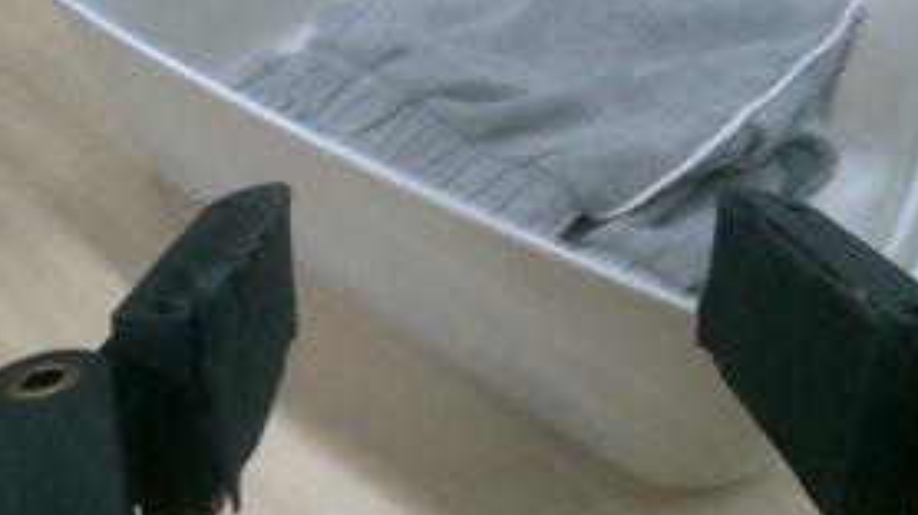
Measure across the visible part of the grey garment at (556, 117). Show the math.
Real span: about 21.1 cm
Edges: (239, 80), (830, 150)
Span in pixels = sqrt((830 - 239)^2 + (150 - 80)^2) = 595 px
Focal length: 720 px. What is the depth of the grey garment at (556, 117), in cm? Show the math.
Distance = focal length * real span / span in pixels = 720 * 21.1 / 595 = 25.5 cm
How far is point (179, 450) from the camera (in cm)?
6.8
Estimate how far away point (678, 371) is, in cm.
14.5
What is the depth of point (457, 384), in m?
0.224
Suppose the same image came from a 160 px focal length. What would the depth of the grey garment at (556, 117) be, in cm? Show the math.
Distance = focal length * real span / span in pixels = 160 * 21.1 / 595 = 5.7 cm
